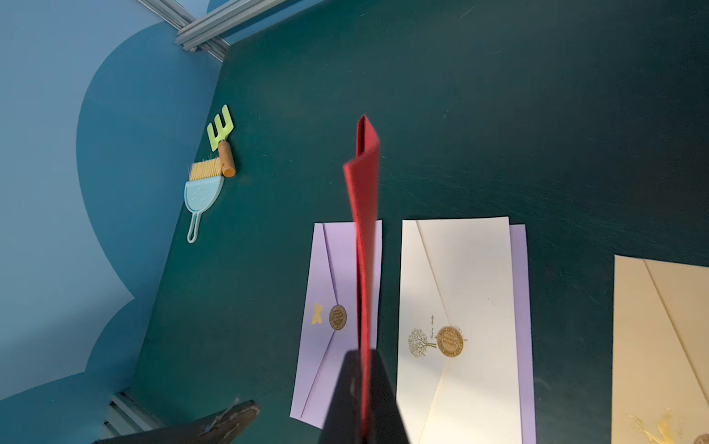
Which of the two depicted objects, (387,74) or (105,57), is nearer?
(387,74)

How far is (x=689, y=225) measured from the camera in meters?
0.240

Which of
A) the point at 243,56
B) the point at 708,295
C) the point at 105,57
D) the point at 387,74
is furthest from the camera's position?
the point at 243,56

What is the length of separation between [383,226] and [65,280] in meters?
0.570

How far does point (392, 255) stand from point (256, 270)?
23.2 cm

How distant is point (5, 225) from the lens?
479 mm

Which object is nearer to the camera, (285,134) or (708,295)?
(708,295)

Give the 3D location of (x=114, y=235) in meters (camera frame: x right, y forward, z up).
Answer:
(-0.460, 0.591, -0.023)

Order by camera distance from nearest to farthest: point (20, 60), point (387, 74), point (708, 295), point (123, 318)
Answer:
point (708, 295) < point (387, 74) < point (20, 60) < point (123, 318)

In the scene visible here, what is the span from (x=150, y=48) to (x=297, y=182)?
1.479 ft

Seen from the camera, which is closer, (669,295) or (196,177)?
(669,295)

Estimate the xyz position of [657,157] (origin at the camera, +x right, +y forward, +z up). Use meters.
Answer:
(0.255, 0.258, 0.051)

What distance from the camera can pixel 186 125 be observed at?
0.675 metres

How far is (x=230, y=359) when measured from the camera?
474 millimetres

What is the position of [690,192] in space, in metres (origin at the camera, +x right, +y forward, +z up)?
(0.264, 0.243, 0.022)

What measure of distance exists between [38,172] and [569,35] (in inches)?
30.83

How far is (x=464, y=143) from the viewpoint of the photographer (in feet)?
1.146

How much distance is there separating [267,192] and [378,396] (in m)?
0.470

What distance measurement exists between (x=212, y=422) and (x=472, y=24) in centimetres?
45.7

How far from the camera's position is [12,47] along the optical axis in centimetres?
45.9

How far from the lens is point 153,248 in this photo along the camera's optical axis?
2.112 ft

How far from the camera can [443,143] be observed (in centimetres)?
36.3

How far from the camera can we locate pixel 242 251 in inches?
20.22
